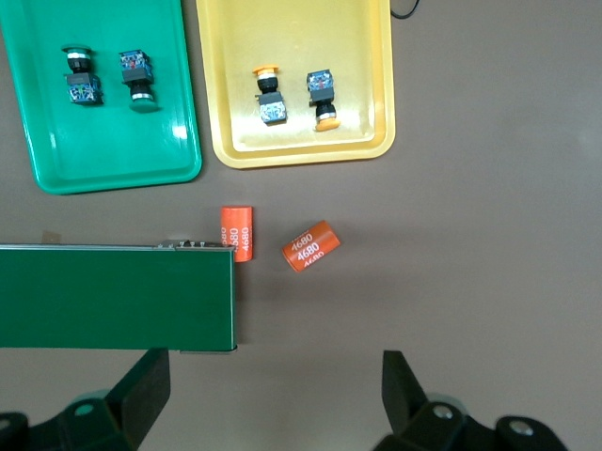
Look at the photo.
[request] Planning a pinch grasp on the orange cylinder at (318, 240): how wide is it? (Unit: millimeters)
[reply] Around 44 millimeters across.
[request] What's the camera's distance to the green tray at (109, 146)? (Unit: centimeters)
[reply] It's about 55.4 centimeters away.
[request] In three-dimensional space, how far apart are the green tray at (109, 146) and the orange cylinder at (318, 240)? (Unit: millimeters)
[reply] About 350 millimeters apart.
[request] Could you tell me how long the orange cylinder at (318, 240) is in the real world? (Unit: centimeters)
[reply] It comes to about 8.0 centimeters.
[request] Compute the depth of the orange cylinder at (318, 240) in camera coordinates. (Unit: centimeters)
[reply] It's 54.4 centimeters away.
